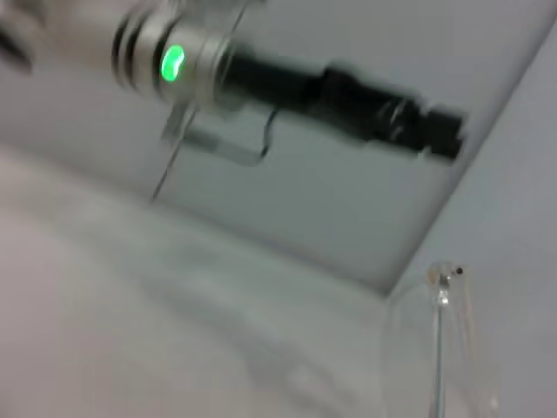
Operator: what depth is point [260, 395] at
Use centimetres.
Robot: 42.9 centimetres.
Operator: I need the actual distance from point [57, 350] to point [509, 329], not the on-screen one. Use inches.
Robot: 18.4 inches.
